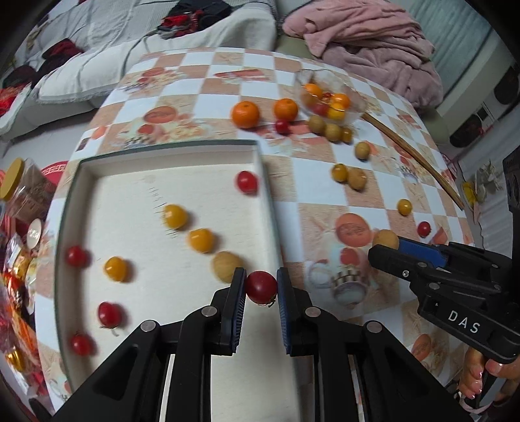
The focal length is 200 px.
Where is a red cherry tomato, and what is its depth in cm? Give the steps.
Pixel: (261, 287)
Endpoints: (256, 304), (265, 271)
Apparent span = sqrt((265 - 256)^2 + (304 - 271)^2) = 34 px
Physical span: about 2.1 cm
Depth = focal length * physical span / apparent span = 200 * 2.1 / 34 = 12.4 cm
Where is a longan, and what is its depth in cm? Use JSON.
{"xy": [385, 239], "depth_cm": 14.0}
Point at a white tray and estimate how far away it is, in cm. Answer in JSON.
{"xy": [136, 169], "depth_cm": 19.0}
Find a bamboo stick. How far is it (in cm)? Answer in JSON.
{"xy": [419, 159], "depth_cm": 29.9}
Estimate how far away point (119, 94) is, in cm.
24.5
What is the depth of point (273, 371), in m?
0.142
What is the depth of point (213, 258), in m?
0.158
